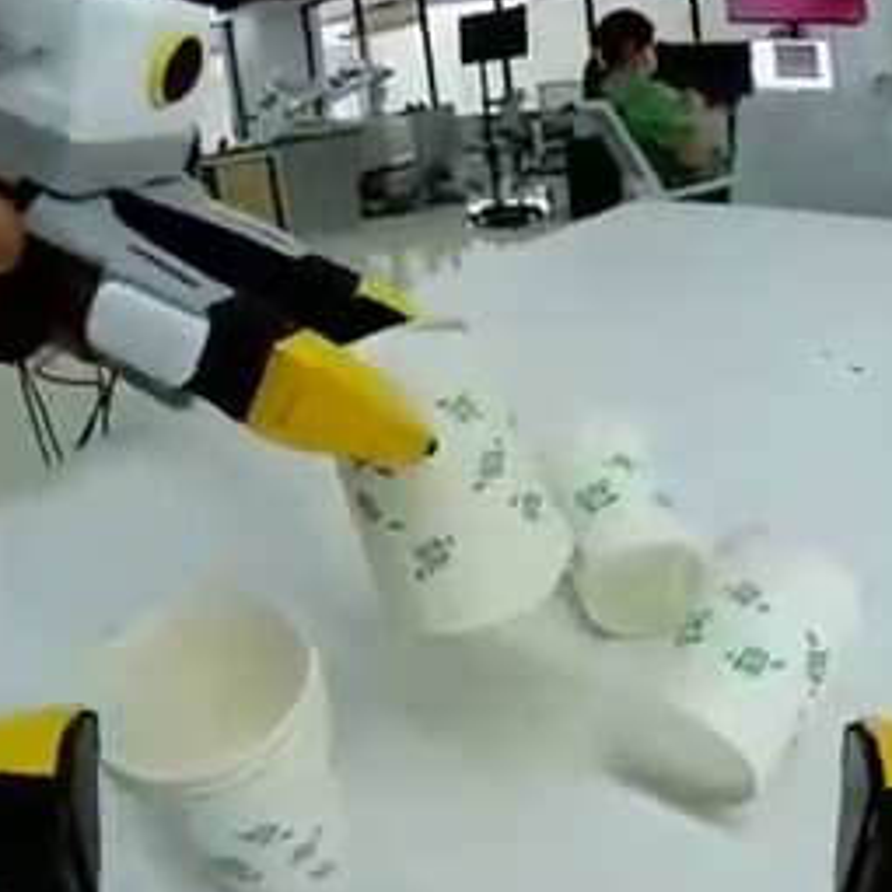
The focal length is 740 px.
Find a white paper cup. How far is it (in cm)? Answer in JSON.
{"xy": [466, 536], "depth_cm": 21.4}
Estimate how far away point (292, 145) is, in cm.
473.2
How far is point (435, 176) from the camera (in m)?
5.15
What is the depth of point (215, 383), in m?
0.19
